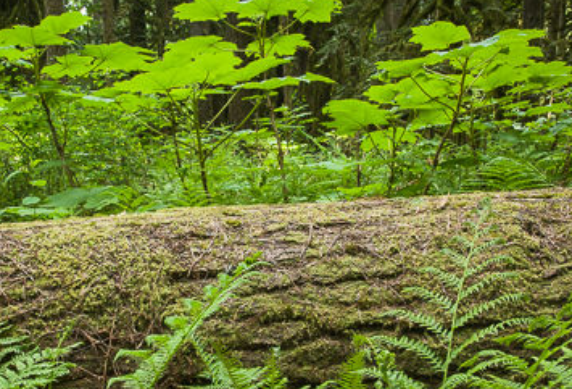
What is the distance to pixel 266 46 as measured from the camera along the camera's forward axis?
3.27m

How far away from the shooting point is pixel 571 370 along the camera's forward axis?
1.26m

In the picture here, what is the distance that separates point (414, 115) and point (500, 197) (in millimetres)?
1459

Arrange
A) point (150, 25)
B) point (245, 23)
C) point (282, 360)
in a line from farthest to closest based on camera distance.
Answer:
1. point (150, 25)
2. point (245, 23)
3. point (282, 360)

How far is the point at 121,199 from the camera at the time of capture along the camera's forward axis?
3078 millimetres

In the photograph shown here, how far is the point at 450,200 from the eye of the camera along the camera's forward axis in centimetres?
214

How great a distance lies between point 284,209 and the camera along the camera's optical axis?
2118mm

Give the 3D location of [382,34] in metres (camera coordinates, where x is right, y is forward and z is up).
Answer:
(1.36, 7.16, 2.24)

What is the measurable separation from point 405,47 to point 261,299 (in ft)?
18.3

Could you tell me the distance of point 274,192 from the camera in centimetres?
344

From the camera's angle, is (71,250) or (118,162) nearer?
(71,250)

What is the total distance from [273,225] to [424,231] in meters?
0.59

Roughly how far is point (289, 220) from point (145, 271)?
2.00 ft

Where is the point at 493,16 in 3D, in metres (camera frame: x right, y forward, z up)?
(2.35, 5.79, 1.98)

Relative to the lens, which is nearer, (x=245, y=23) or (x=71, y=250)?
(x=71, y=250)

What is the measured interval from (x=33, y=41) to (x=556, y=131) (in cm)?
333

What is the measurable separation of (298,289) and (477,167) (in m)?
1.97

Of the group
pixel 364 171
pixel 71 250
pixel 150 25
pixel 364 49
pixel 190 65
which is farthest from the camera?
pixel 150 25

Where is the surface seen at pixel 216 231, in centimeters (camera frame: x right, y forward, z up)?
(-28, 190, -15)

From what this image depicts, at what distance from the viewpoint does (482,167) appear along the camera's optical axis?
2957mm

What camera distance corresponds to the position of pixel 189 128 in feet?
11.4

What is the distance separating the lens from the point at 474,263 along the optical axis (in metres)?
1.72

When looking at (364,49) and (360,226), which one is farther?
(364,49)
